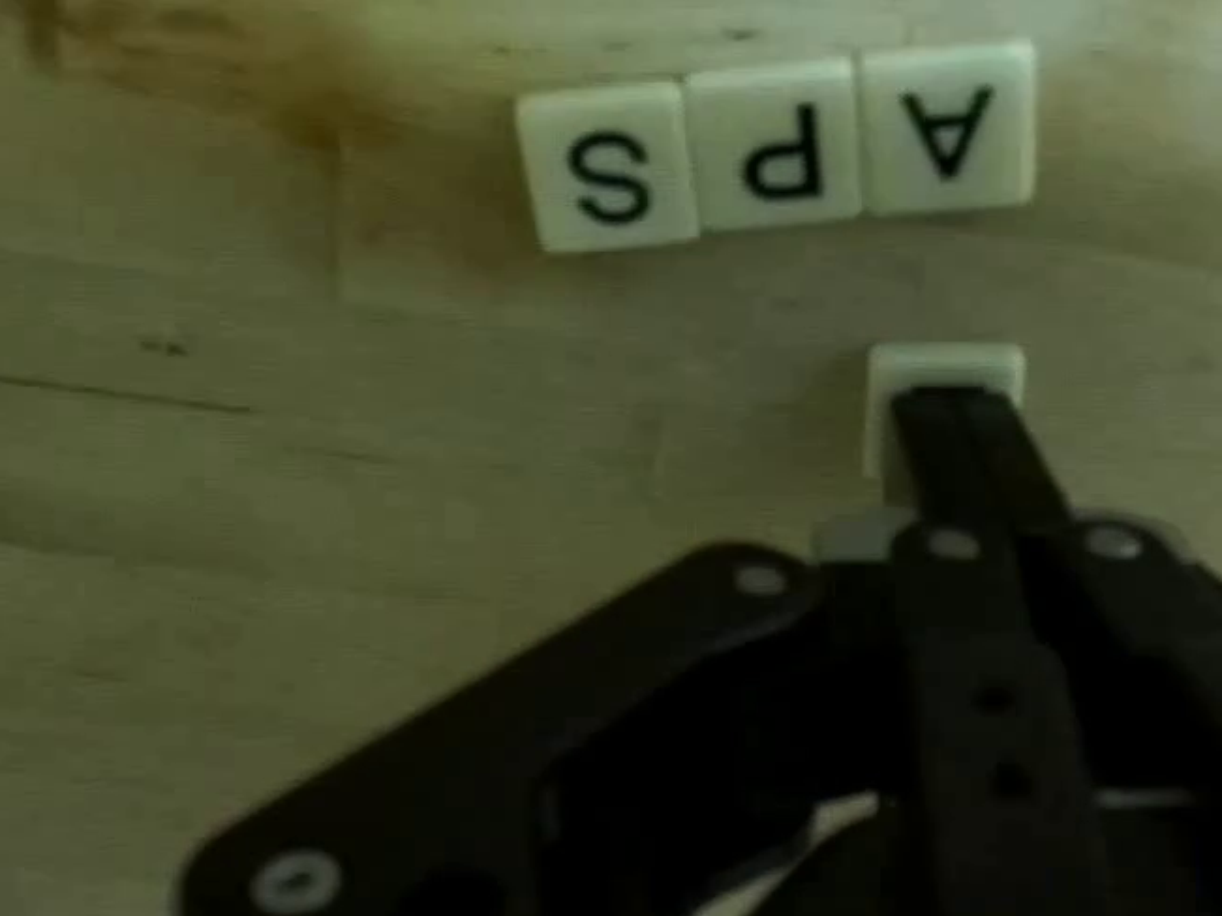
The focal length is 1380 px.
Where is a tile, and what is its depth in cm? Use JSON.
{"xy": [772, 119], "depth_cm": 15.2}
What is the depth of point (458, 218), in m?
0.16
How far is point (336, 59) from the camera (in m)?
0.15
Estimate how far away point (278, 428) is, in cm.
17.9
